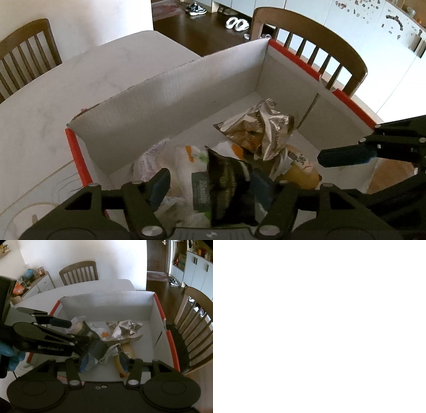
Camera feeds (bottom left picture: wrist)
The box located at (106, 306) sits 0.26m from the camera.
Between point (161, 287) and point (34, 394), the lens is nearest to point (34, 394).
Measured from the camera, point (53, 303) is 0.46m away.
